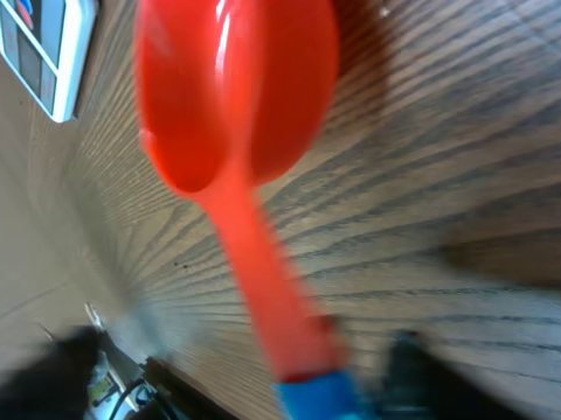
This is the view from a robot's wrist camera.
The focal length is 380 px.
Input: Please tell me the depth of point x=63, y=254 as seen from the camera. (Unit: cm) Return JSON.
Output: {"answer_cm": 75.4}
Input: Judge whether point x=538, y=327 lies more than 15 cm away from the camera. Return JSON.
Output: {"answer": false}
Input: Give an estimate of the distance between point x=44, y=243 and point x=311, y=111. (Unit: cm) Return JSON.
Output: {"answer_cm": 98.6}
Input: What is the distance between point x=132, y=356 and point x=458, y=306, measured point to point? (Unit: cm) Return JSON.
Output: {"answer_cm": 68.2}
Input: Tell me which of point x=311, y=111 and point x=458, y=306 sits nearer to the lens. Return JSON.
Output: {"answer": "point x=311, y=111"}
